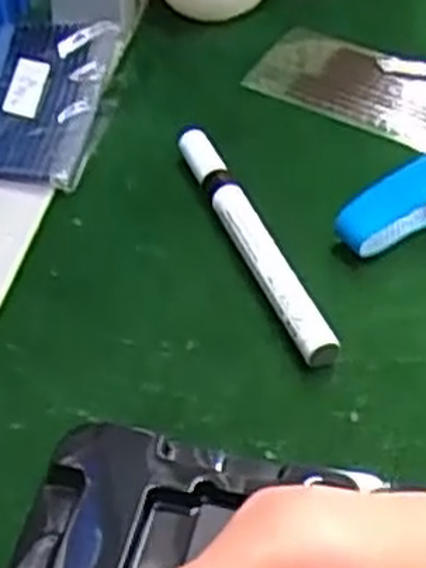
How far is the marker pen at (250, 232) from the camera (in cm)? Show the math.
Edge pixels: (187, 129), (329, 363)
Real size across the view ≈ 11.9 cm
Size in the image = √((329 - 187)² + (363 - 129)²) = 274 px
Focal length ≈ 980 px
Distance = focal length × real size / size in the image = 980 × 11.9 / 274 = 42.6 cm
